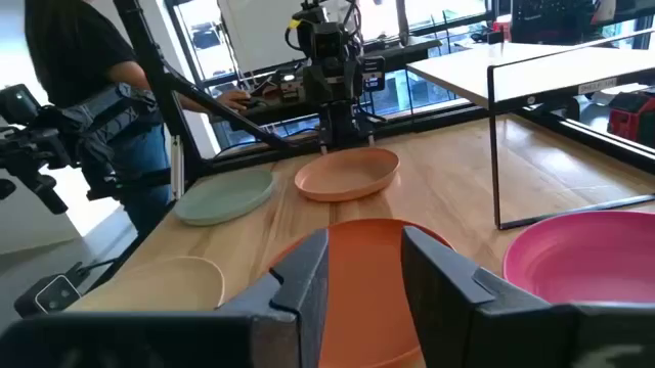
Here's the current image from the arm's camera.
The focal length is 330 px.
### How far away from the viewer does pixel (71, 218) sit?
2.709 m.

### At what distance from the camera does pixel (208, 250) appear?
0.475 m.

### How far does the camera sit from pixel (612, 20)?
2.143 m.

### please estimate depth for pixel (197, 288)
0.395 m.

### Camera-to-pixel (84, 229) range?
2.800 m.

